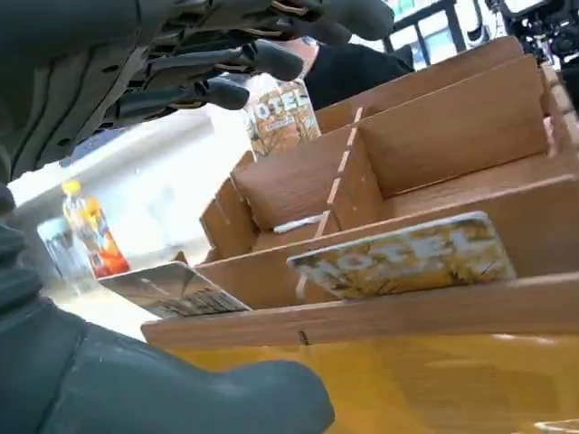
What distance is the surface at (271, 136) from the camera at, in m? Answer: 0.279
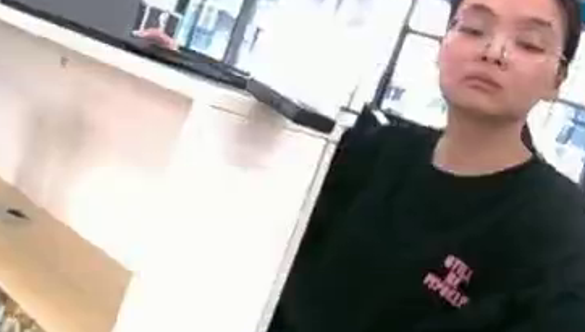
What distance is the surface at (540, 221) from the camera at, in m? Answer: 0.996
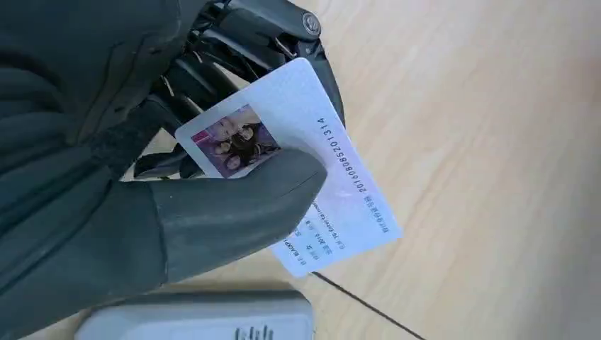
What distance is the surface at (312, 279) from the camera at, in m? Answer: 0.205
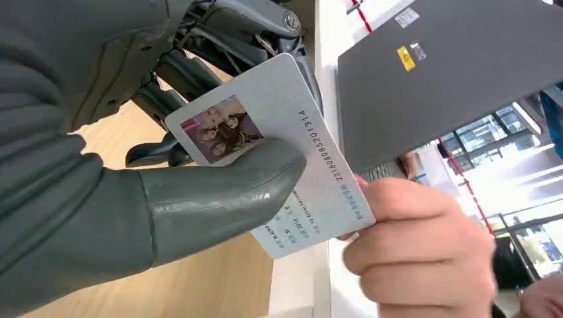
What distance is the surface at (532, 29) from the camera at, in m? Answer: 0.294
